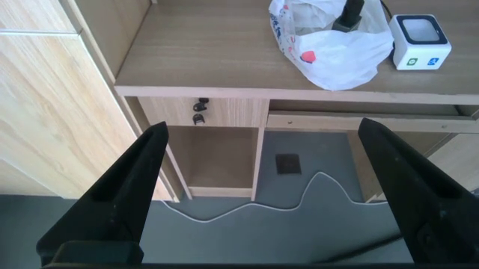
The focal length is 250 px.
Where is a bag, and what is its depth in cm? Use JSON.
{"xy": [337, 57], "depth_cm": 41.0}
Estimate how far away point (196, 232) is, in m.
0.950
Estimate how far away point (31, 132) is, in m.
0.588
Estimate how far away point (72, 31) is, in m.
0.377
